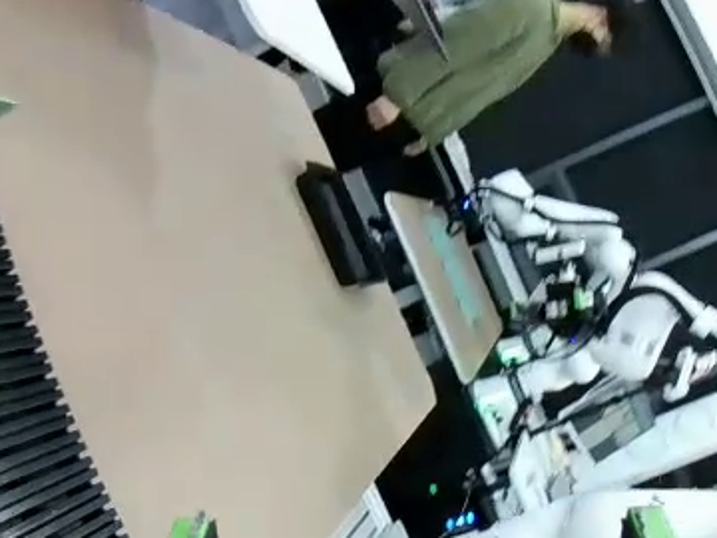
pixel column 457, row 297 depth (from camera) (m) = 2.37
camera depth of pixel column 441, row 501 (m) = 2.34
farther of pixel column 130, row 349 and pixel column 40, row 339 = pixel column 130, row 349
